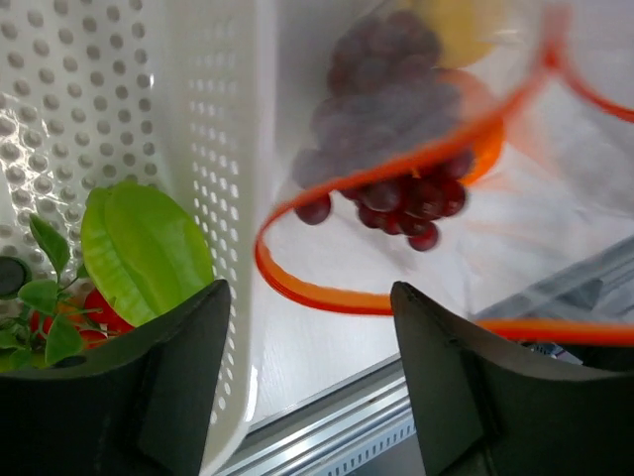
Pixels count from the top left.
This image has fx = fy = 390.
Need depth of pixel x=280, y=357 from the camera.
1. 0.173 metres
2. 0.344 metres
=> 2.
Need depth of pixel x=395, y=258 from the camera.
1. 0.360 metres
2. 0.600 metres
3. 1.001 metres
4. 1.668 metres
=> 1.
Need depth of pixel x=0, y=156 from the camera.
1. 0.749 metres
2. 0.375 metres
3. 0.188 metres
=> 3.
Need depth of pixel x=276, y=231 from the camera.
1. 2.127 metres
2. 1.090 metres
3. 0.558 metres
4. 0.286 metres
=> 4.
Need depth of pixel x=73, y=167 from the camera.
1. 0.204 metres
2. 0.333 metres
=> 1.
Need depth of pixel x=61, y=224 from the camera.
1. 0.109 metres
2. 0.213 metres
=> 2.
